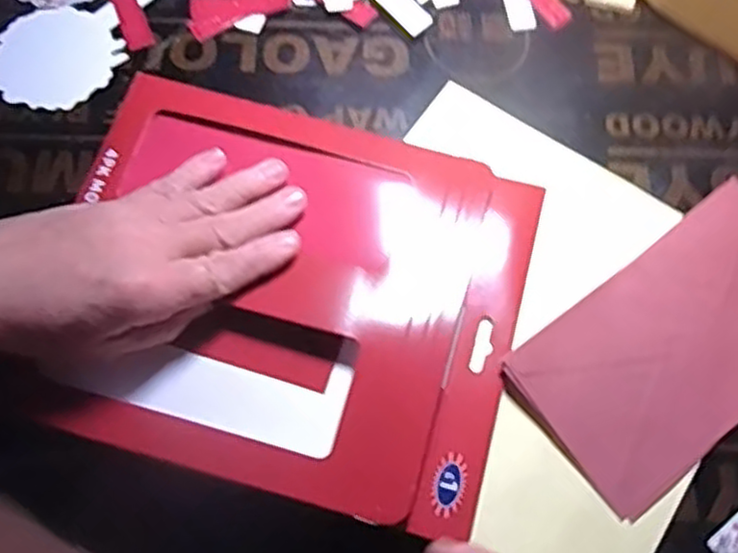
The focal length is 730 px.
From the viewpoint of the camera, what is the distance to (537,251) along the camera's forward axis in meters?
0.38

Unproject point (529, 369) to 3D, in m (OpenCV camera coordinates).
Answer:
(0.078, 0.045, 0.353)

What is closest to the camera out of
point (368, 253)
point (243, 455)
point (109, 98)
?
point (243, 455)

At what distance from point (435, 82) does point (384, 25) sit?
50mm

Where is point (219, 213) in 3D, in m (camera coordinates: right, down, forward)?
(-0.073, -0.031, 0.357)

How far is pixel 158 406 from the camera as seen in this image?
342 millimetres

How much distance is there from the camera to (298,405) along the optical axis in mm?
346

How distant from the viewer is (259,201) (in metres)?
0.37

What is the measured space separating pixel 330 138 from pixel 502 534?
0.22 metres

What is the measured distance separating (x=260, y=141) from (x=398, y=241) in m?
0.09

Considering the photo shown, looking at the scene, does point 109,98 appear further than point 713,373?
Yes

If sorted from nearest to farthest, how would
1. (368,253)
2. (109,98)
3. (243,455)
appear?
(243,455)
(368,253)
(109,98)

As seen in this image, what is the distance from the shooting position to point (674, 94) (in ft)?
1.39

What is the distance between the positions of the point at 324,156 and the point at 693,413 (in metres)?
0.23

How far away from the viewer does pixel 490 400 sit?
0.35 meters

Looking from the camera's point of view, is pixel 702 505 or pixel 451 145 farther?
pixel 451 145

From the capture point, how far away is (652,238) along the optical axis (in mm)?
388

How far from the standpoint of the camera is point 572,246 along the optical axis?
1.259 feet

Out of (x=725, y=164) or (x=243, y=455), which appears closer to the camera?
(x=243, y=455)

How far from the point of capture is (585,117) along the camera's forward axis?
417mm

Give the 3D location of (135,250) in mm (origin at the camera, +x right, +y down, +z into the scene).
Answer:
(-103, -11, 322)

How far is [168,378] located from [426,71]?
225 mm

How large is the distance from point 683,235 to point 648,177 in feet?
0.13
